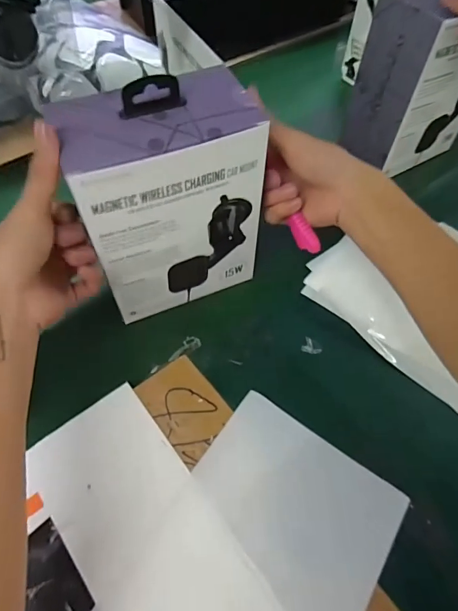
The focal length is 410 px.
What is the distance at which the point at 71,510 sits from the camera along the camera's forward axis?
0.33 m

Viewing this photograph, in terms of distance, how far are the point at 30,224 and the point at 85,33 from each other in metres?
0.45

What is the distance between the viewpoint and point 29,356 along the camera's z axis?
274mm

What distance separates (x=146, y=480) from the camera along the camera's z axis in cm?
33.7

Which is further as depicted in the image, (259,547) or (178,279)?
(178,279)

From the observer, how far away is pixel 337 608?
0.987ft

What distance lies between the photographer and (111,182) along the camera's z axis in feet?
0.93

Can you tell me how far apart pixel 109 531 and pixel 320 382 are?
22.2 cm

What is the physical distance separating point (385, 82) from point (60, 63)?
0.43m

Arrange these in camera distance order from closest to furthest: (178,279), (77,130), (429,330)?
(77,130) < (429,330) < (178,279)

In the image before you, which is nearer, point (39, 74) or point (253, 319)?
point (253, 319)

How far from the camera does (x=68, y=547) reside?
31.2 cm

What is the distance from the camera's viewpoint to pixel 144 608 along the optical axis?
296 millimetres

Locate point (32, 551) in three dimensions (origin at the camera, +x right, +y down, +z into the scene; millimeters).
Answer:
(-148, 185, 307)

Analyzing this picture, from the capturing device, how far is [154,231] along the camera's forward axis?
339mm

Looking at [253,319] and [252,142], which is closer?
[252,142]

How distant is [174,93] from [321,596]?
0.39m

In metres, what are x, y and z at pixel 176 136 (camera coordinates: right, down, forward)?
(-0.037, -0.119, 0.287)

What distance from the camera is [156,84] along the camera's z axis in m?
0.29

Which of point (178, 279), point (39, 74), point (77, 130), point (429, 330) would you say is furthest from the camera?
point (39, 74)

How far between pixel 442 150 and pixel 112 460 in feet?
1.94

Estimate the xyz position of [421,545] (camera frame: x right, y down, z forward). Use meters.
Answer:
(0.155, 0.192, 0.328)

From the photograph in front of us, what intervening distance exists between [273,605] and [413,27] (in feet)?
1.78
